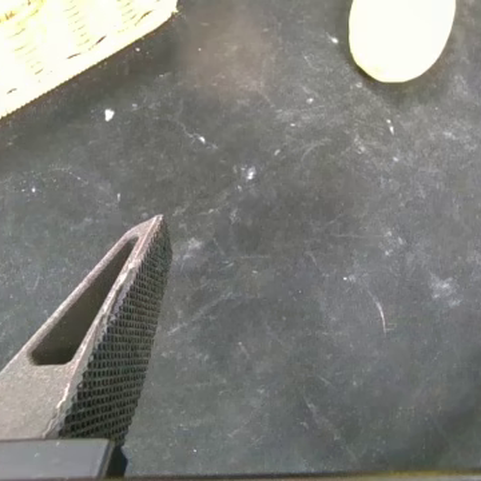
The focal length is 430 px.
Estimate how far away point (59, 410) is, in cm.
6.7
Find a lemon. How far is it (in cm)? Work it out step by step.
Location: (401, 34)
Endpoints: (349, 41), (446, 41)
Size in pixels = 446 - 349 = 97 px
True size ≈ 6.5 cm
Depth = focal length · true size / size in pixels = 430 · 6.5 / 97 = 28.8 cm
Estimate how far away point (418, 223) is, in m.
0.275
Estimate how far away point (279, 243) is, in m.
0.256
